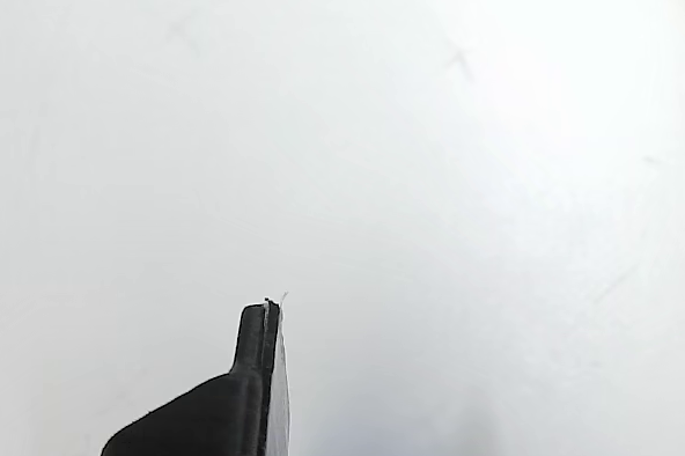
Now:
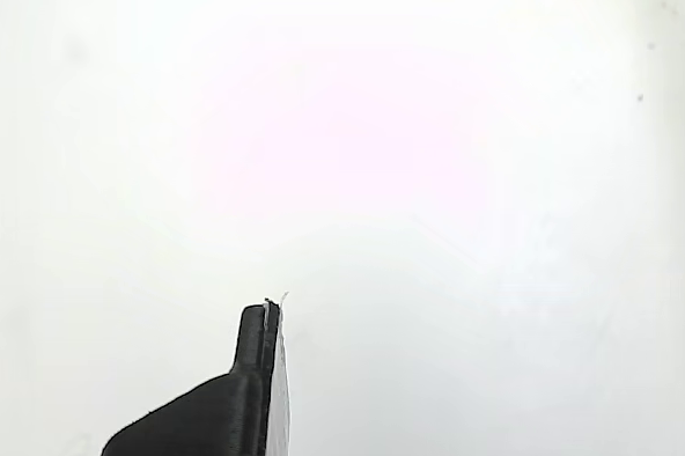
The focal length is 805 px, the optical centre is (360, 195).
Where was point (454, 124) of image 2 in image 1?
out of view
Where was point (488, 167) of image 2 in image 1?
out of view
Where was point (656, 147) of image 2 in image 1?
out of view
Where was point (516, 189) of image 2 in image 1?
out of view
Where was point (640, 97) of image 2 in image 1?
out of view
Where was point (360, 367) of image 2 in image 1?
out of view
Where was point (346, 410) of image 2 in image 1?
out of view
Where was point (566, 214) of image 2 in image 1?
out of view
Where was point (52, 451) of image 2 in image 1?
out of view
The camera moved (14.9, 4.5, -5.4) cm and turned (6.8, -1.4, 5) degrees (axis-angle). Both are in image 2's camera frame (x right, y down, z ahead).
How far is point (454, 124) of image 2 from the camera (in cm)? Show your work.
Same point in image 1: out of view, so can't triangulate
Depth: about 31.7 cm
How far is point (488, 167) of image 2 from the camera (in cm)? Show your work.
Same point in image 1: out of view, so can't triangulate
Depth: about 31.1 cm
